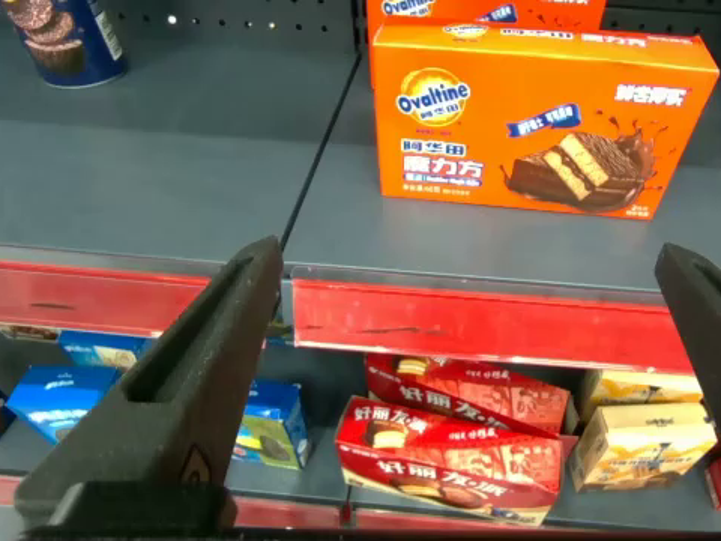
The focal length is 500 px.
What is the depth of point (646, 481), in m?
0.574
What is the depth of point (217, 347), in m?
0.086
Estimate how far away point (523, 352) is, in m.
0.270
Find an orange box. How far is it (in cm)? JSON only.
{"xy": [538, 119], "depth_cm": 26.1}
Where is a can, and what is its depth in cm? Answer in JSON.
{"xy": [68, 36], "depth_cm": 37.2}
